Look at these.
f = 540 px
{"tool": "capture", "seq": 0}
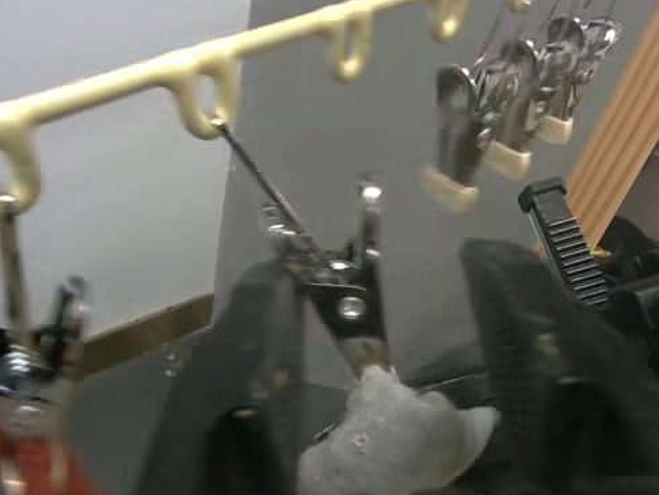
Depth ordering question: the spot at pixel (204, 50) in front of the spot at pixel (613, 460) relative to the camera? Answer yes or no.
No
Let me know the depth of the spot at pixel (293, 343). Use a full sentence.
The depth of the spot at pixel (293, 343) is 3.2 in.
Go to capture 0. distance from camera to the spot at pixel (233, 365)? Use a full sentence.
The distance between the camera and the spot at pixel (233, 365) comes out to 2.9 in.
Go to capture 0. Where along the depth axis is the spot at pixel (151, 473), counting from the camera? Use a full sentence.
From where the picture was taken, the spot at pixel (151, 473) is about 2.5 in away.
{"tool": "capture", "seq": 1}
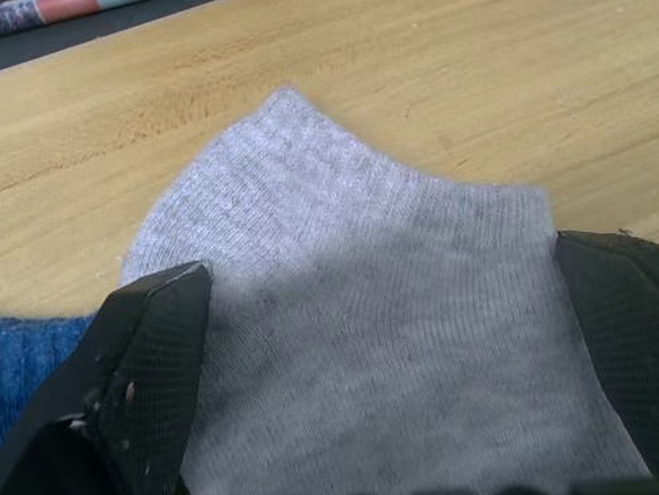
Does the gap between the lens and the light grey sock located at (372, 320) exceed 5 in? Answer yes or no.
No
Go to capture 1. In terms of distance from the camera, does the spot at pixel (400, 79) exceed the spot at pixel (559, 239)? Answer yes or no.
Yes
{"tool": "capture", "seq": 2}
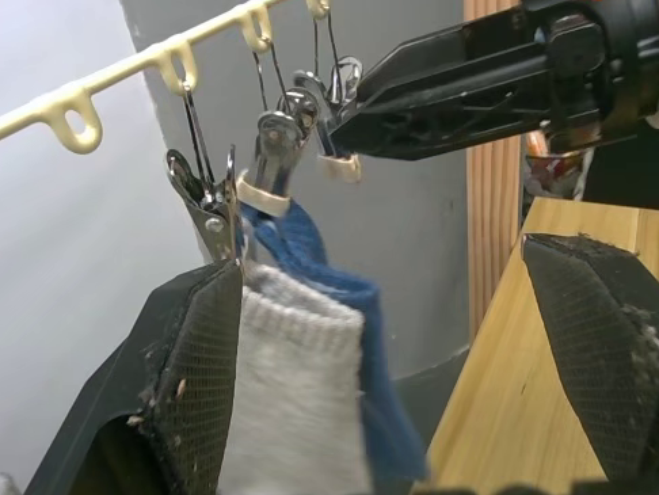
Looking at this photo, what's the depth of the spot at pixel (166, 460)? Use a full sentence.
The spot at pixel (166, 460) has a depth from the camera of 2.6 in.
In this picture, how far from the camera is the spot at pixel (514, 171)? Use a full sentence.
As far as I can tell, the spot at pixel (514, 171) is 19.6 in from the camera.
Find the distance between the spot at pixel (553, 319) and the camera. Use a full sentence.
The z-distance from the camera to the spot at pixel (553, 319) is 3.7 in.
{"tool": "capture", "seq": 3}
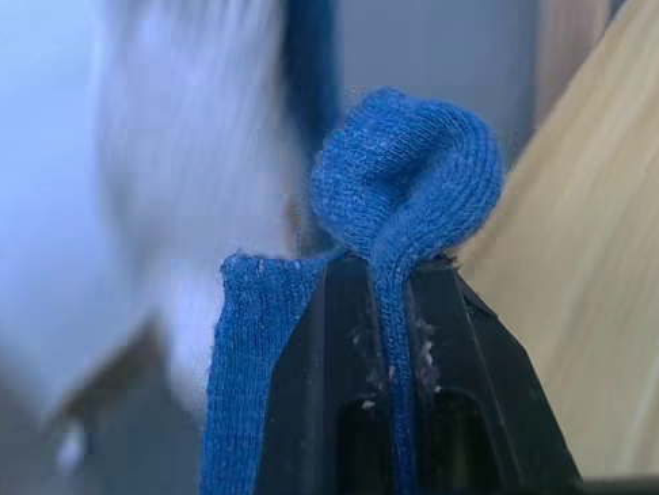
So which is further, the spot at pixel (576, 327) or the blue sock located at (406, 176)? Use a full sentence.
In this photo, of the spot at pixel (576, 327) and the blue sock located at (406, 176), the more distant one is the spot at pixel (576, 327).
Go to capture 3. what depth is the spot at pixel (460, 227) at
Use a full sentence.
The spot at pixel (460, 227) is at a depth of 3.5 in.
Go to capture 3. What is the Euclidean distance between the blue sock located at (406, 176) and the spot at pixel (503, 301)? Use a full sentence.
Measured in 3D, the distance from the blue sock located at (406, 176) to the spot at pixel (503, 301) is 6.3 in.
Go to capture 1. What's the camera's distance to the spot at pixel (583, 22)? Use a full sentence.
The spot at pixel (583, 22) sits 5.5 in from the camera.
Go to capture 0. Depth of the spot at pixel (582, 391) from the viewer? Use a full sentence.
The distance between the lens and the spot at pixel (582, 391) is 2.6 in.
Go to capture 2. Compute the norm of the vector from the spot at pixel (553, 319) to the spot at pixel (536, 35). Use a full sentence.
Between the spot at pixel (553, 319) and the spot at pixel (536, 35), the distance is 3.9 in.
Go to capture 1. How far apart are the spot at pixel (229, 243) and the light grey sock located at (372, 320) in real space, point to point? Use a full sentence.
The distance separating the spot at pixel (229, 243) and the light grey sock located at (372, 320) is roughly 1.3 in.
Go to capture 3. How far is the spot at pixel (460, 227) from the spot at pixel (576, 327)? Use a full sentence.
The straight-line distance between the spot at pixel (460, 227) and the spot at pixel (576, 327) is 6.6 in.
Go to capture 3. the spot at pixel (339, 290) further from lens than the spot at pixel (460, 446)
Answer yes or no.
Yes
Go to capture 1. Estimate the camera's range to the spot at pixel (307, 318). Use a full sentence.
Seen from the camera, the spot at pixel (307, 318) lies at a depth of 4.0 in.
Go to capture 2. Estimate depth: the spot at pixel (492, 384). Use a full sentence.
Measured from the camera, the spot at pixel (492, 384) is 14.1 in away.
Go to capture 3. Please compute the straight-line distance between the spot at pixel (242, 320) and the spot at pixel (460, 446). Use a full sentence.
As the crow flies, the spot at pixel (242, 320) to the spot at pixel (460, 446) is 2.4 in.
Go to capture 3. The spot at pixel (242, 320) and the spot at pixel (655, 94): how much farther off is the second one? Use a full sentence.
How much farther the spot at pixel (655, 94) is than the spot at pixel (242, 320) from the camera: 8.1 in.
